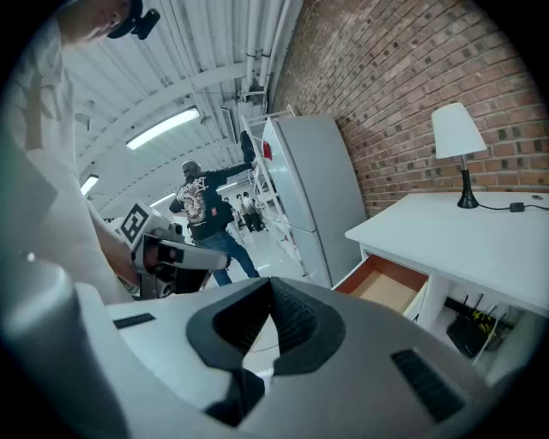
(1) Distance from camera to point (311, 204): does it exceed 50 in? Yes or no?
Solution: no
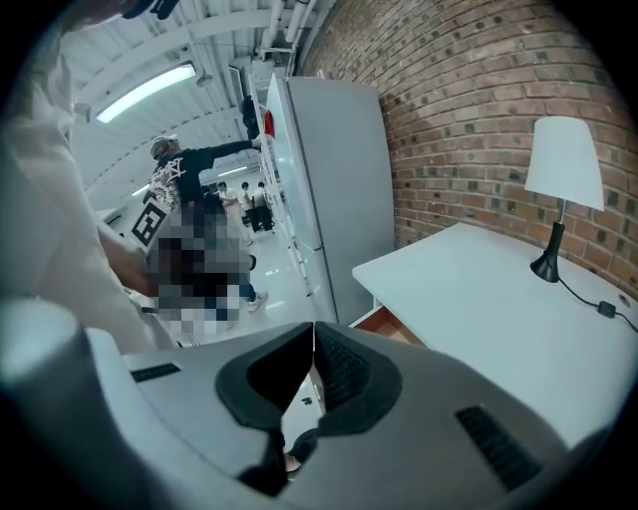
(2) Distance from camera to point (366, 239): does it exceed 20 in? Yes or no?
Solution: yes
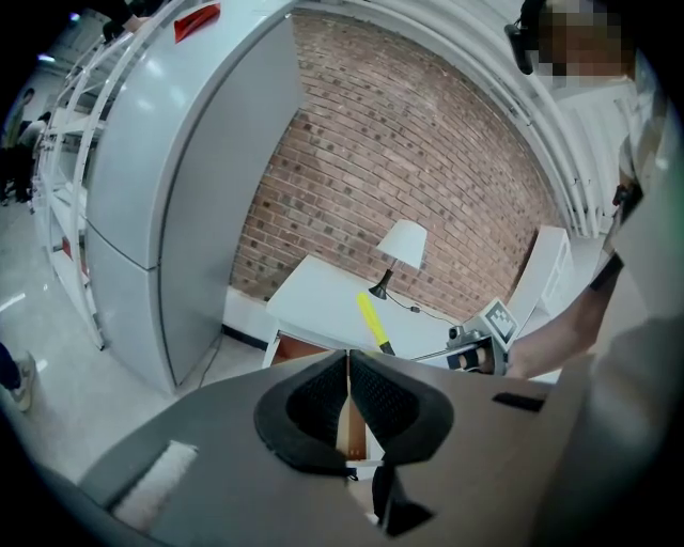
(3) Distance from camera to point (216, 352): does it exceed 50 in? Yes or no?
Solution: no
